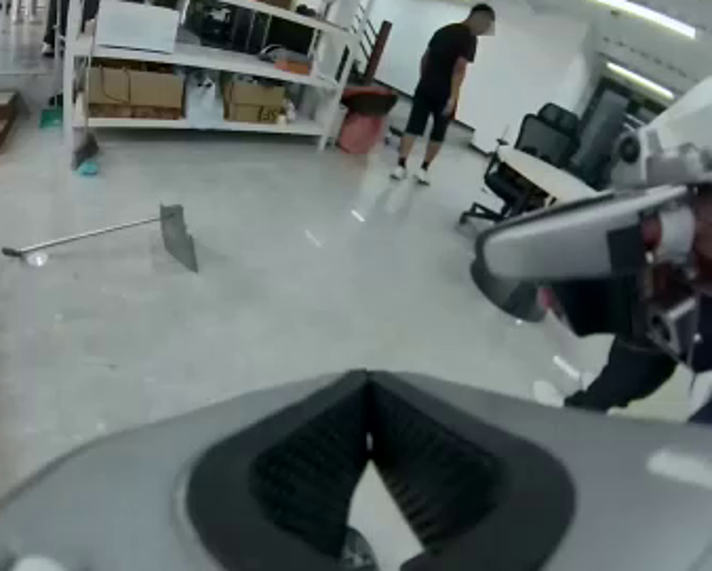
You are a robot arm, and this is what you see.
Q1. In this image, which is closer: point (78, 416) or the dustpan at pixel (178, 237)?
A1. Point (78, 416).

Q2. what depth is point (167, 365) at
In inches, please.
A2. Around 36in.

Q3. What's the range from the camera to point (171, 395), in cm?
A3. Around 86cm.

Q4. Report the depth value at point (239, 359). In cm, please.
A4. Around 102cm.

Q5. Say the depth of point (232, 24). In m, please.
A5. Around 3.00m.

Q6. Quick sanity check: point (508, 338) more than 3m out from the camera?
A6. No.

